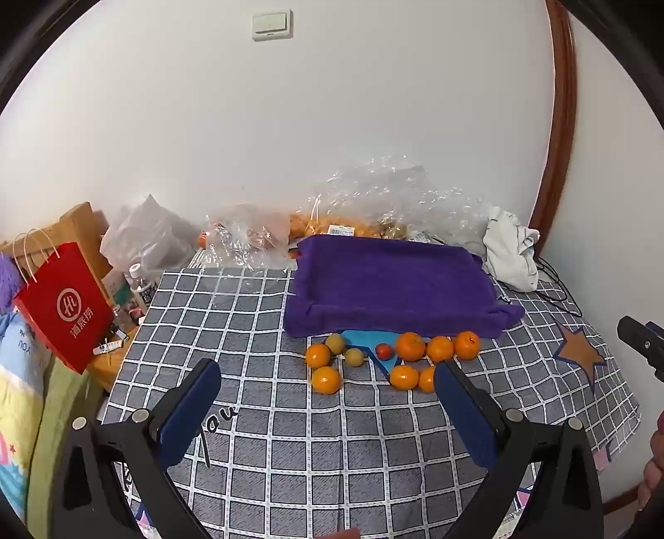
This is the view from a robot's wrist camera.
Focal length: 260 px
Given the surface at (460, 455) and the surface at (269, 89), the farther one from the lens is the surface at (269, 89).
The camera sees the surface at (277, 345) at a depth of thirty-four centimetres.
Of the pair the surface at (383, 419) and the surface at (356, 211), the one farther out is the surface at (356, 211).
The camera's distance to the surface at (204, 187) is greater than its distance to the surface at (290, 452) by thirty-four centimetres.
